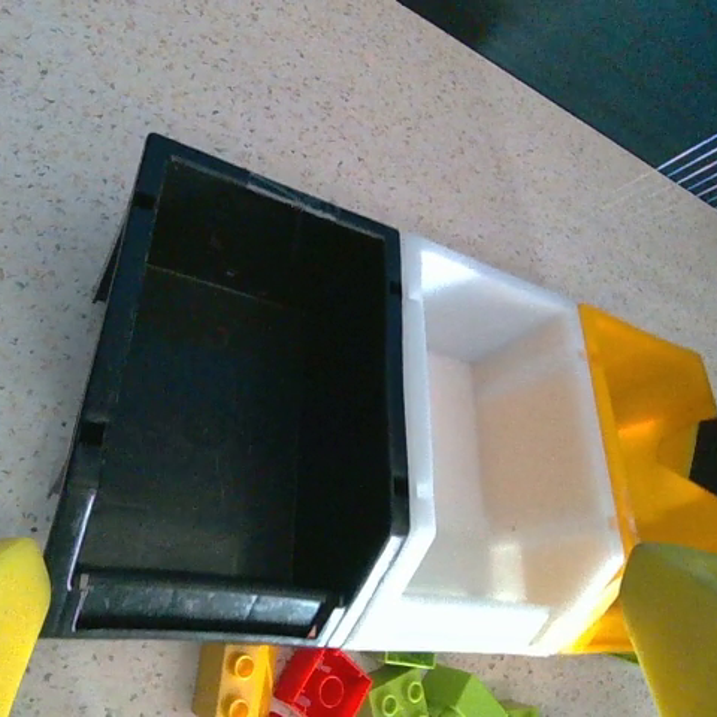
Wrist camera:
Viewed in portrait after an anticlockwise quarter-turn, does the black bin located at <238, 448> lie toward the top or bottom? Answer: bottom
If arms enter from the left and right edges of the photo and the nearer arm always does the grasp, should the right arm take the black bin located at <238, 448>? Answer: no
